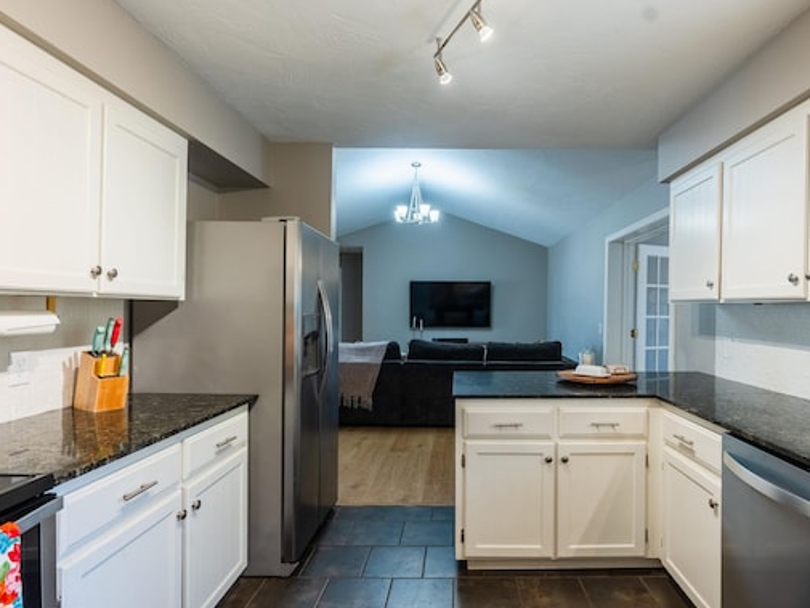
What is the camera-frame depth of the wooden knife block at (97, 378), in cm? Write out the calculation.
Edges: (102, 353), (102, 412)
Physical span across the view ≈ 21.9 cm
Span in the image = 412 - 353 = 59 px
Focal length ≈ 530 px
Depth = focal length · physical span / span in the image = 530 · 21.9 / 59 = 196.7 cm
